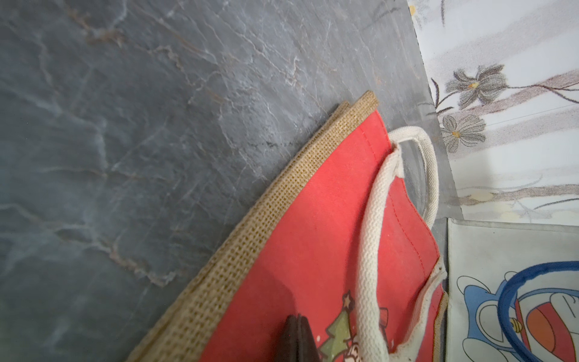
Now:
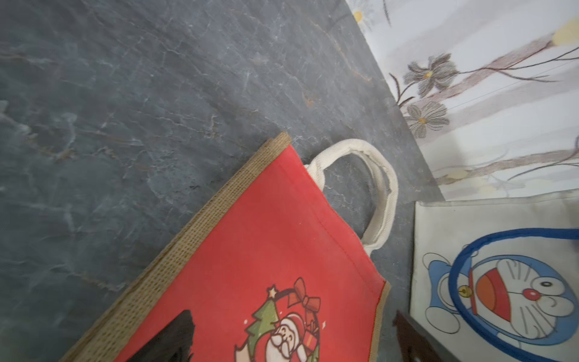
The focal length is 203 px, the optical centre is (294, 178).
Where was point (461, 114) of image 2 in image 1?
[500, 132]
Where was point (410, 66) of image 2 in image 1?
[456, 73]
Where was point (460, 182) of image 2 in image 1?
[482, 205]
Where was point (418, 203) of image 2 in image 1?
[450, 220]
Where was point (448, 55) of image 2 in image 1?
[500, 66]
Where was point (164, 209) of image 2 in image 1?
[234, 166]
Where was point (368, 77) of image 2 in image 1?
[418, 75]
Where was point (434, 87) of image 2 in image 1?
[477, 99]
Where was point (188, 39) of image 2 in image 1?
out of view
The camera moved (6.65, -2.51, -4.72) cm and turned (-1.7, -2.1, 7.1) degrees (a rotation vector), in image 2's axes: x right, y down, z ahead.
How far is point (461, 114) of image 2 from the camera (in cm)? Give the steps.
Same point in image 1: (500, 132)
Lens distortion: small
Corrected for the turn = (500, 132) rotated by (1.7, 2.1, -7.1) degrees = (510, 97)
Parallax in x = 510 - 461 = 49 px
Pixels from centre = 510 - 294 = 216 px
Depth = (focal length * move right - pixels from centre * move ahead) / parallax = (203 * 6.65 - 216 * (-4.72)) / 49 = (1349.95 - (-1019.52)) / 49 = 2369.47 / 49 = 48.4 cm
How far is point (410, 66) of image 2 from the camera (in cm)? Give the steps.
Same point in image 1: (456, 73)
Lens distortion: small, but non-square pixels can throw off triangulation
Estimated depth ~ 45.5 cm
